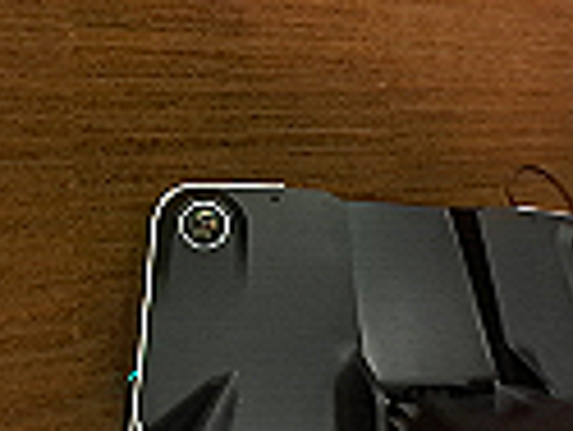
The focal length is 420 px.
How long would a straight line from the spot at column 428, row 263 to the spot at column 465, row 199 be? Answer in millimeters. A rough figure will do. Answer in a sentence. Measured point to point, the spot at column 428, row 263 and the spot at column 465, row 199 are 157 mm apart.
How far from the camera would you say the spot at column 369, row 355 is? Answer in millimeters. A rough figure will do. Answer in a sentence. The estimated depth of the spot at column 369, row 355 from the camera is 477 mm.
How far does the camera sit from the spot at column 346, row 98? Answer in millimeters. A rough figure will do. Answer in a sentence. From the lens, the spot at column 346, row 98 is about 865 mm away.
